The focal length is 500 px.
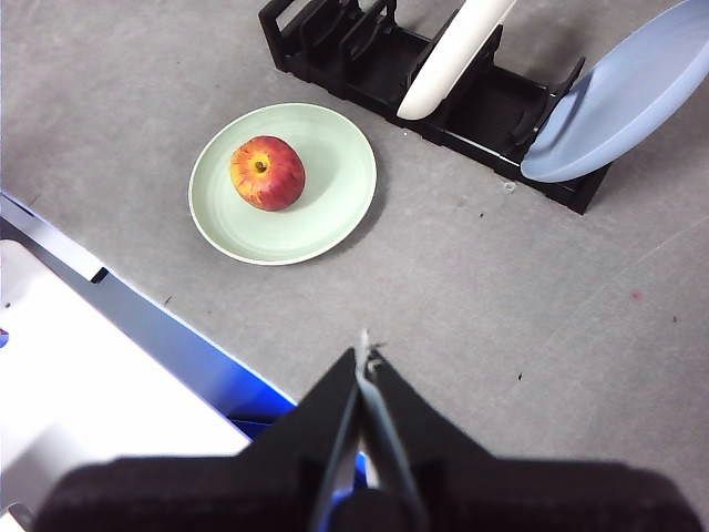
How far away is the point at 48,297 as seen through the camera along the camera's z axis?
0.52 meters

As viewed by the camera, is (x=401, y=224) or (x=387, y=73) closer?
(x=401, y=224)

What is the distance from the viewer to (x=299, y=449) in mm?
80

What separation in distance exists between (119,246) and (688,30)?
1.874ft

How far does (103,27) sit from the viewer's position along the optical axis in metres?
0.68

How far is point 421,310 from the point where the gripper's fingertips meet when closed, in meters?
0.35

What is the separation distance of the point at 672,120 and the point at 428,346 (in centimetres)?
36.1

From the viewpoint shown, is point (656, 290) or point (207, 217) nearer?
point (656, 290)

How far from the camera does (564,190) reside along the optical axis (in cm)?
48.8

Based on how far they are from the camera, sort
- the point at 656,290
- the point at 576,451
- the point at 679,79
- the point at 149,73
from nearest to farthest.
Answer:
the point at 679,79, the point at 576,451, the point at 656,290, the point at 149,73

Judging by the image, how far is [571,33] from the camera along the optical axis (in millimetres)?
597

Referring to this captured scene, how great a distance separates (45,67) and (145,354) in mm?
443

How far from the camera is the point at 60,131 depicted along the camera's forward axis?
61.4cm

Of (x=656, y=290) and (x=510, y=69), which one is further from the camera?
(x=510, y=69)

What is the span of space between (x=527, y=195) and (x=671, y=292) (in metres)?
0.16

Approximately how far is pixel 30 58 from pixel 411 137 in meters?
0.53

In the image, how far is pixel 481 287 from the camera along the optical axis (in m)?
0.48

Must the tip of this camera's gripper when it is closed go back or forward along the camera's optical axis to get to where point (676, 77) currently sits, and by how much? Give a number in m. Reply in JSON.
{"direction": "forward", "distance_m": 0.215}

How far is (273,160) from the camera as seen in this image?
0.48 m

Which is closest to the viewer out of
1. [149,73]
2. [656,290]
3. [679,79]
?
[679,79]

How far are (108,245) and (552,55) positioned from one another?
54.5cm

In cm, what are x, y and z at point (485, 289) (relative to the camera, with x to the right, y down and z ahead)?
(11.7, 2.4, 47.9)

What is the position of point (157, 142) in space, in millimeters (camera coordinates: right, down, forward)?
(-243, -144, 593)

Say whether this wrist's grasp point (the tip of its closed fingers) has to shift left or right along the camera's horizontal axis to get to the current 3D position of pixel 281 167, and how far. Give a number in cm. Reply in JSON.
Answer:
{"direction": "left", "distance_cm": 7.8}

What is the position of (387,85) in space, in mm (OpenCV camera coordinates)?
(28, -208, 582)

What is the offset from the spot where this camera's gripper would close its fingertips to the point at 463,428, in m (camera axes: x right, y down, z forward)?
(0.087, 0.115, 0.298)

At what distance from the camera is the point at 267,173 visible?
479 mm
